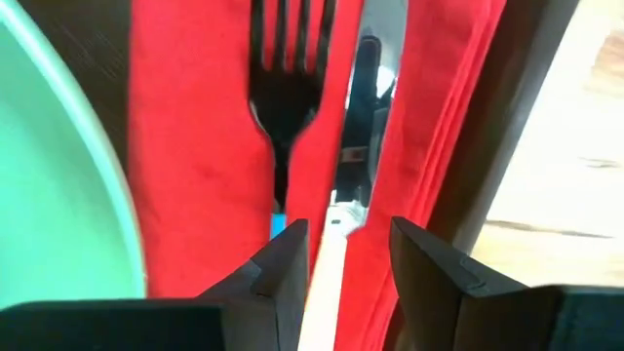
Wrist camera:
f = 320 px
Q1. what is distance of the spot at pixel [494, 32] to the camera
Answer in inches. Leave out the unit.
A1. 4.4

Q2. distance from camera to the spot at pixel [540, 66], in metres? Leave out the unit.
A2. 0.109

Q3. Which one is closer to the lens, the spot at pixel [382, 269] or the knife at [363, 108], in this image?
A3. knife at [363, 108]

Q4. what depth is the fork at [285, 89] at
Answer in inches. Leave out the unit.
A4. 4.4

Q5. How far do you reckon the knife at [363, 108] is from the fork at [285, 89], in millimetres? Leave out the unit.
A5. 30

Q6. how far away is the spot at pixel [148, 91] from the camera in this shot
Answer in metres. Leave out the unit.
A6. 0.109

